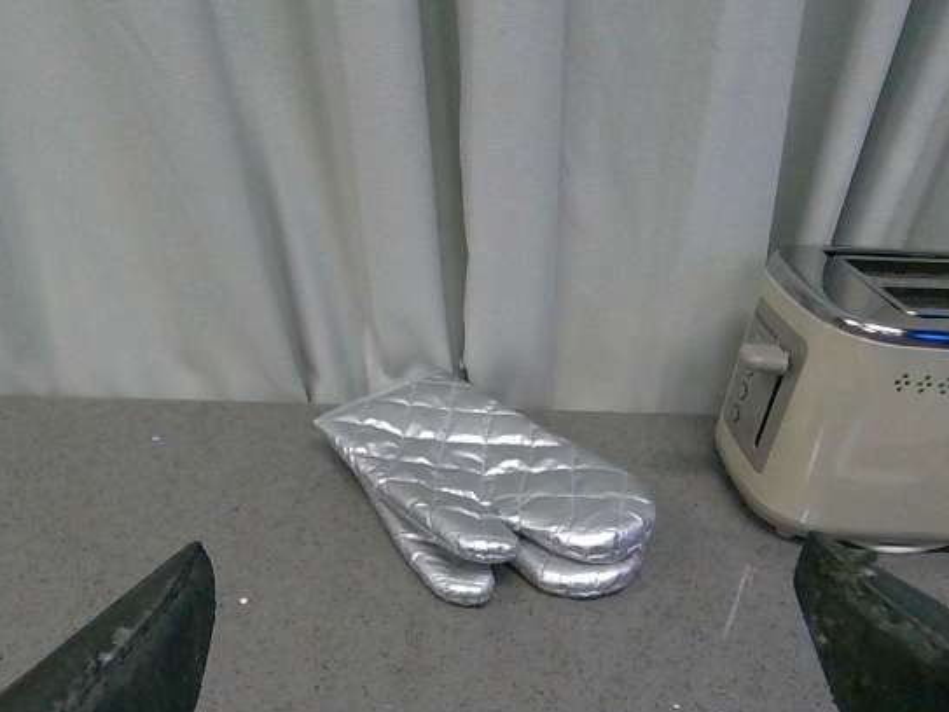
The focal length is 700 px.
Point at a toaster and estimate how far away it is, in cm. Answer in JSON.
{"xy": [853, 429], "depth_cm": 46.3}
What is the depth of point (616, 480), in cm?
51.1
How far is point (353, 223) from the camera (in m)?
0.594
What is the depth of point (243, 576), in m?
0.486
